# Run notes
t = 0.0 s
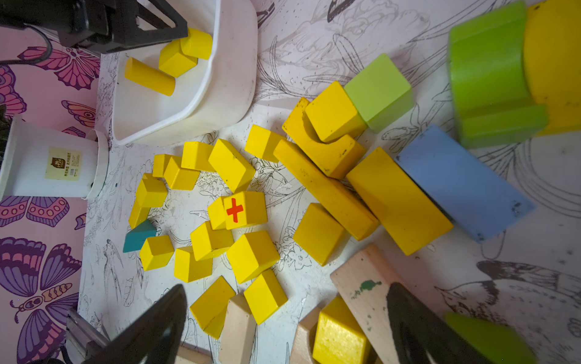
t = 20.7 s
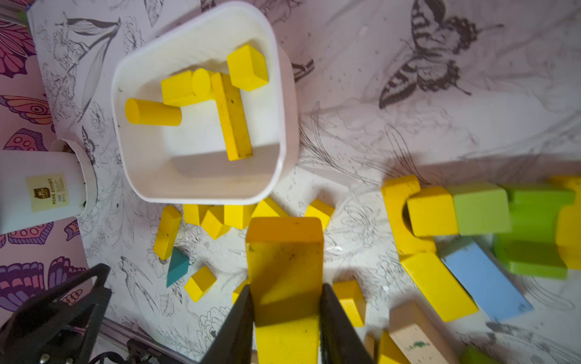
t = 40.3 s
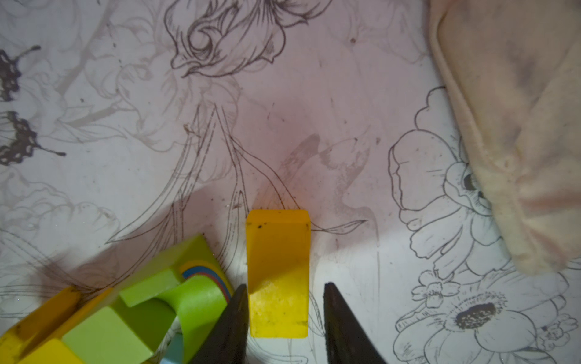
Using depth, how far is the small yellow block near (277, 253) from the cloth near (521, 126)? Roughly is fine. 5 in
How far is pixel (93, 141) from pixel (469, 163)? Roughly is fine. 7 in
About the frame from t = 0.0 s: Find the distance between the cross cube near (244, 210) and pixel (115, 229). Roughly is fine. 16 in
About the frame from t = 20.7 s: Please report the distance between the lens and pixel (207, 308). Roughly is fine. 14 in
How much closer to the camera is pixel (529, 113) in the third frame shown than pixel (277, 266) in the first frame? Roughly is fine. 4 in
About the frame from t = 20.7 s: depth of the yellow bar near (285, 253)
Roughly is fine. 3 in
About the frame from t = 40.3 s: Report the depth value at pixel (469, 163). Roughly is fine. 4 in
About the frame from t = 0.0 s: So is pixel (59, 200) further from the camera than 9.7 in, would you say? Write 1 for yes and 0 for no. 1
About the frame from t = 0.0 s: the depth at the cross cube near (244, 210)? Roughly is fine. 7 in
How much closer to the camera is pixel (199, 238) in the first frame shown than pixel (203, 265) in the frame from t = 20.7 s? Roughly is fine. 5 in
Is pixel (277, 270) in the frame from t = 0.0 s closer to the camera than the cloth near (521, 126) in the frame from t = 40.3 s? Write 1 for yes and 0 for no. 0
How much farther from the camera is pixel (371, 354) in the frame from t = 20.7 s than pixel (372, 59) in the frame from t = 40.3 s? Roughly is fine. 5 in
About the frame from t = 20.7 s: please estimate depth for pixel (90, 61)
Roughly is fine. 15 in
